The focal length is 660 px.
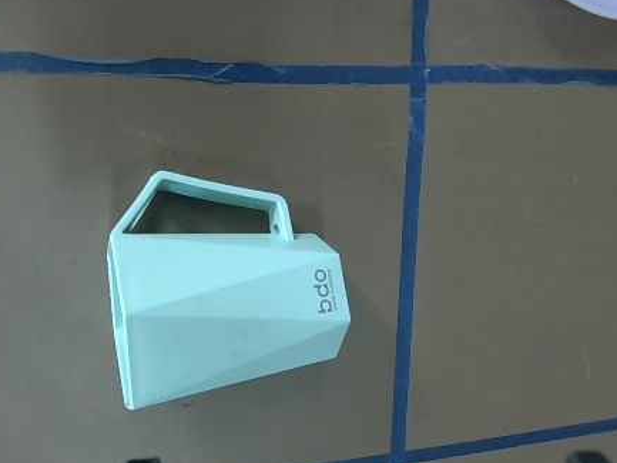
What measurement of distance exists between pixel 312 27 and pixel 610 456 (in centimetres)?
36.8

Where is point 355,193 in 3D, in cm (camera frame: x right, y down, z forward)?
(2.6, -2.1, 36.7)

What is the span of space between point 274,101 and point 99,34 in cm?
9.1

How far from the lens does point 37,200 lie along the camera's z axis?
1.048 ft

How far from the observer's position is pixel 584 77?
0.40 meters

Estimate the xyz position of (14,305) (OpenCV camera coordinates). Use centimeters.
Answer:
(-14.6, 3.7, 32.8)

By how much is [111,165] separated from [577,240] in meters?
0.29

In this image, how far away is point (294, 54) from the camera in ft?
1.12

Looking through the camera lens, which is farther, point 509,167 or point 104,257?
point 509,167

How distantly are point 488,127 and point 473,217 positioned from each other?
53mm

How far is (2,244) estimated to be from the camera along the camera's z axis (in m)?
0.32

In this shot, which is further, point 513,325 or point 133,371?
point 513,325

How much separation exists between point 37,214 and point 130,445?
136mm

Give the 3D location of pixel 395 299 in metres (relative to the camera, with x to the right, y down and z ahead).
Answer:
(0.052, 0.041, 0.391)

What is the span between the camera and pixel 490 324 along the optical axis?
41.6cm

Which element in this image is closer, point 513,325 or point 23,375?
point 23,375

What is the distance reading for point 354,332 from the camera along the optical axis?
15.27 inches

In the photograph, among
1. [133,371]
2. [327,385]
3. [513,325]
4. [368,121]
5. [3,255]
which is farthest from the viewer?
[513,325]

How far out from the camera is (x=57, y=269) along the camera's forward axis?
33.0 cm

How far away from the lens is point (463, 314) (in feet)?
1.34

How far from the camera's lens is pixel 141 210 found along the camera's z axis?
1.073ft

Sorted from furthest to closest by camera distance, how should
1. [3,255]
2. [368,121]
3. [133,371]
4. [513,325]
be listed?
[513,325]
[368,121]
[3,255]
[133,371]

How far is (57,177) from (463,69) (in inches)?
8.84
